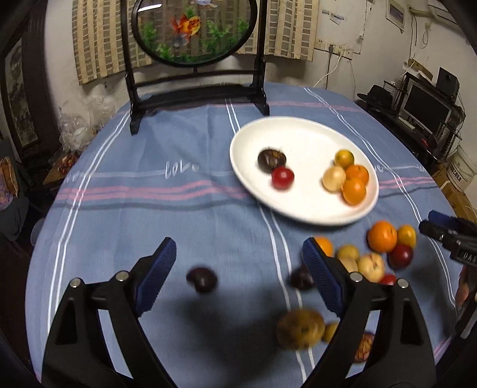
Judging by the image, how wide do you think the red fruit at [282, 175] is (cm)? 3.1 cm.
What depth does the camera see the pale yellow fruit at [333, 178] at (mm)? 238 mm.
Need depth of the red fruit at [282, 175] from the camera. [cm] 24.0 cm.
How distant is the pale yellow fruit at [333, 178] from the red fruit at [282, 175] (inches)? 3.1 in.
